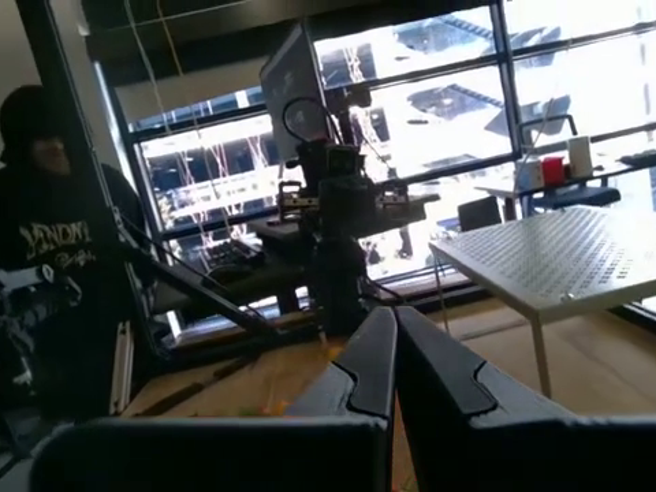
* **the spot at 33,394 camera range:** 81.0 centimetres
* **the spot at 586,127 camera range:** 361.6 centimetres
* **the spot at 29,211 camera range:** 75.3 centimetres
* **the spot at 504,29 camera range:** 355.0 centimetres
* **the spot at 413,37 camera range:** 364.2 centimetres
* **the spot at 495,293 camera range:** 38.3 centimetres
